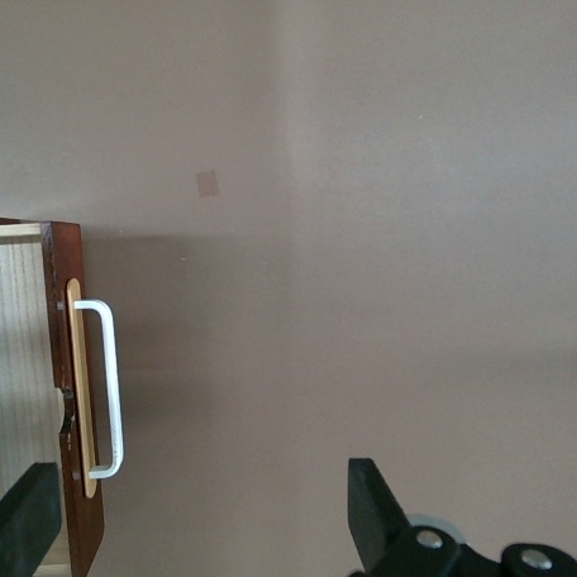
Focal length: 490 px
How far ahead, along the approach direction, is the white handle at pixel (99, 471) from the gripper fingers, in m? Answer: 0.27 meters.
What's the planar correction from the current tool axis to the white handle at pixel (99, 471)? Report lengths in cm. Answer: Left 11 centimeters, down 16 centimeters.
